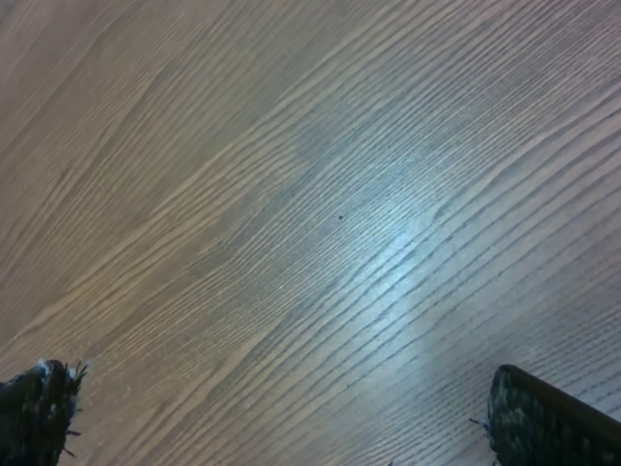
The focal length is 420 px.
Measured from the camera, the closer of the point at 598,165 and the point at 150,412 is the point at 598,165.
In this image, the depth of the point at 149,144 is roughly forty-three centimetres.
Seen from the camera, the point at 57,221 lies at a depth of forty-six centimetres.
In the real scene, the point at 181,333 and the point at 598,165 are separated by thirty-six centimetres, point to point.
In this image, the depth of the point at 98,422 is roughly forty-two centimetres.
The real-world distance between the point at 150,412 and the point at 57,221 is approximately twenty-four centimetres.
